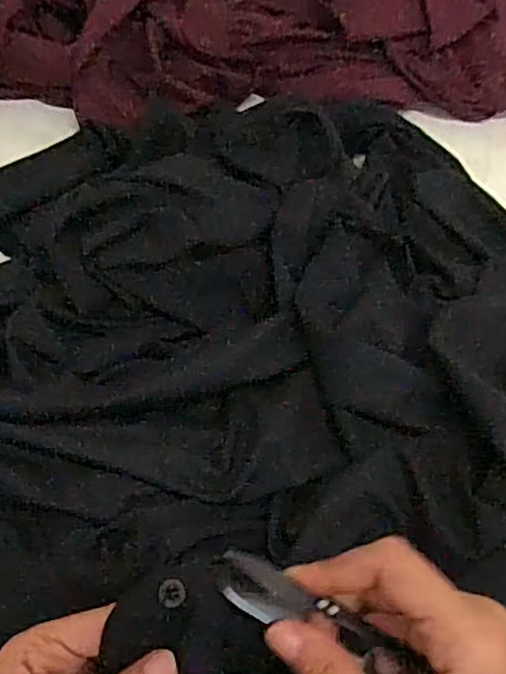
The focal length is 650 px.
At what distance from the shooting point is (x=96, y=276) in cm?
48.3

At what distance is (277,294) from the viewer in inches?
19.19

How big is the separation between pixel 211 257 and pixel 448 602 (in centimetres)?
32.9

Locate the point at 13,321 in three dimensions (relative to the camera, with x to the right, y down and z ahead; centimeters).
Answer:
(-17.0, -0.7, 46.0)

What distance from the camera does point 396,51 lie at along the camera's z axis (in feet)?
2.58

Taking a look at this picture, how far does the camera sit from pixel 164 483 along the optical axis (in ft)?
1.32

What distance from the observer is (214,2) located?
2.627ft

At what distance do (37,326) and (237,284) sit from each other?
147mm

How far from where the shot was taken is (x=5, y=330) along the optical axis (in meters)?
0.45

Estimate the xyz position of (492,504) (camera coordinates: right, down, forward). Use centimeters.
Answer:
(13.1, 9.5, 35.9)

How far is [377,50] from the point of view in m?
0.79

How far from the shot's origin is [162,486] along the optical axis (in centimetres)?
40.2

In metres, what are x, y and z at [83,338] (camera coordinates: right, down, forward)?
(-0.121, 0.004, 0.460)

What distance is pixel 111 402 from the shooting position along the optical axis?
0.44 metres
